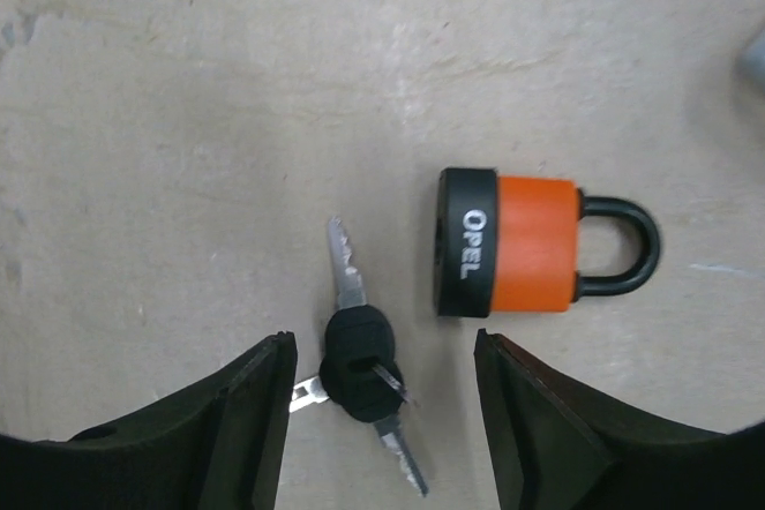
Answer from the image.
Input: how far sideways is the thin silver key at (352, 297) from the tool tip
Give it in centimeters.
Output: The off-center distance of the thin silver key at (352, 297) from the gripper centerline is 1.2 cm to the left.
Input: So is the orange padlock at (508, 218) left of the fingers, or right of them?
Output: The orange padlock at (508, 218) lies to the gripper's right.
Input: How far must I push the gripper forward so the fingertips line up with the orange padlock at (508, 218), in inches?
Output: The gripper's remaining advance to be level with the orange padlock at (508, 218) is 0.9 in.
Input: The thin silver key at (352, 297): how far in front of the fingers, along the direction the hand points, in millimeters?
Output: For the fingertips to be even with the thin silver key at (352, 297), the arm must advance 21 mm.
